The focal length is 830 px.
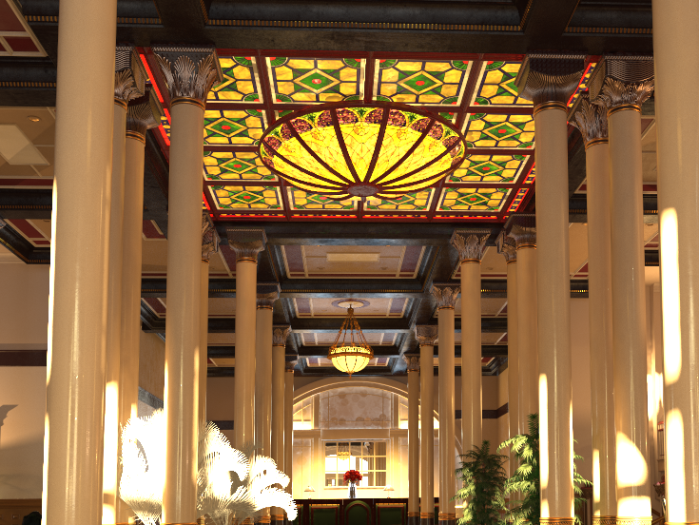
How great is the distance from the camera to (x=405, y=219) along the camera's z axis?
598 inches

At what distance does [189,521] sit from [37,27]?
5212 mm

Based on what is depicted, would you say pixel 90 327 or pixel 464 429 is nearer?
pixel 90 327

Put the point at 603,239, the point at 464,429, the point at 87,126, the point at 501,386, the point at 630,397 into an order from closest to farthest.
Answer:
the point at 87,126, the point at 630,397, the point at 603,239, the point at 464,429, the point at 501,386

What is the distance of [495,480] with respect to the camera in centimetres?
1271

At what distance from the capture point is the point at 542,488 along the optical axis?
833 centimetres

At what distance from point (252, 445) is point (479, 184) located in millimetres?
5574

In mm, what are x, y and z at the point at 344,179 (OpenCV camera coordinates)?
(-81, -1117, 12042)

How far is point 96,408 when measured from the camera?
5128 millimetres

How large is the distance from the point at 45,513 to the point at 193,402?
3.62m

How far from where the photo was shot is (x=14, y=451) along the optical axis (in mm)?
16484

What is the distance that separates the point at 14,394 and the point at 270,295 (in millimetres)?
5524

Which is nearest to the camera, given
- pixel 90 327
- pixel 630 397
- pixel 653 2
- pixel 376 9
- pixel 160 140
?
pixel 90 327

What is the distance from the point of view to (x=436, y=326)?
72.1ft

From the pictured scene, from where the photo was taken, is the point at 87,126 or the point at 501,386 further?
the point at 501,386

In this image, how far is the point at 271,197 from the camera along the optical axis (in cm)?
1426

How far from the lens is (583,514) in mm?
18424

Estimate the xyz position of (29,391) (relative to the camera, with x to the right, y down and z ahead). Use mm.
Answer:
(-6416, 2593, 16836)

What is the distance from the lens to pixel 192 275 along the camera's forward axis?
888 centimetres

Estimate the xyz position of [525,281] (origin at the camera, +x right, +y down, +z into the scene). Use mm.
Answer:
(2915, 318, 13849)

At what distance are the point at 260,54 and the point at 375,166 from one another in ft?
7.95

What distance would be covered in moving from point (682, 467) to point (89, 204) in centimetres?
410

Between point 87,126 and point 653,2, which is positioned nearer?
point 87,126
